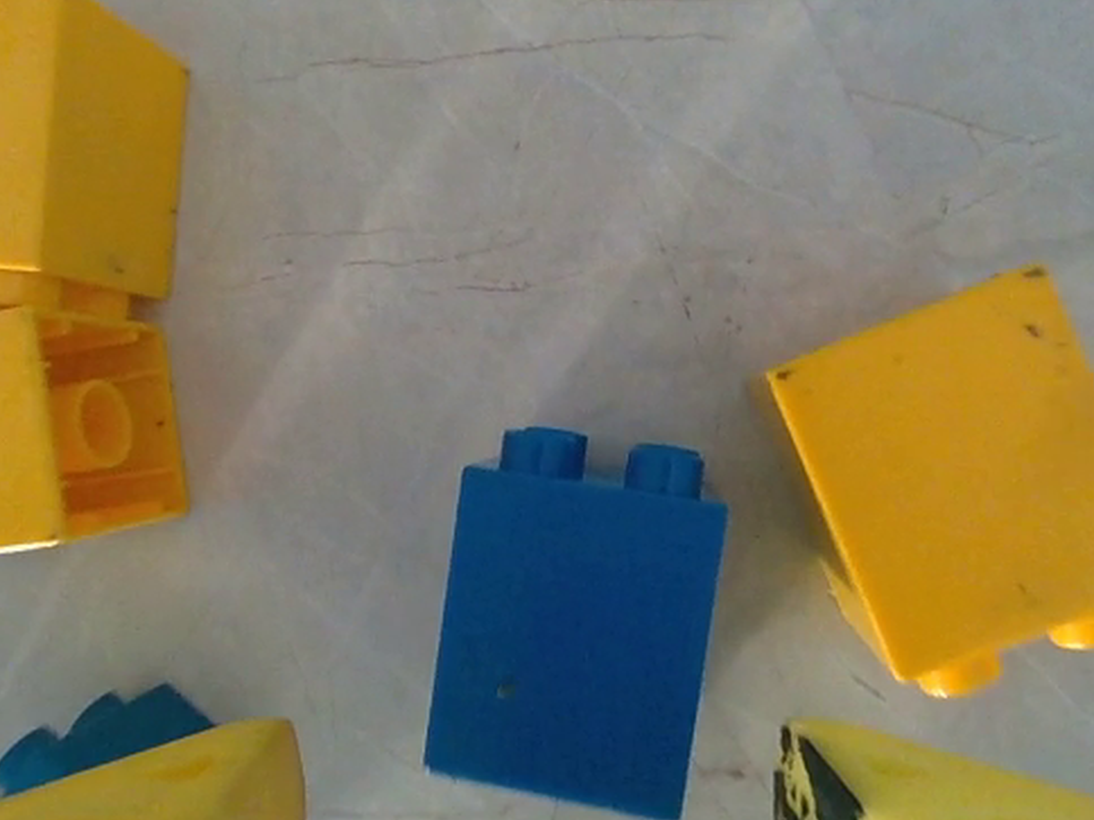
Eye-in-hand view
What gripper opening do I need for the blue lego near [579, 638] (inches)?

1.2

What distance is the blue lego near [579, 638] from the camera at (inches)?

4.1

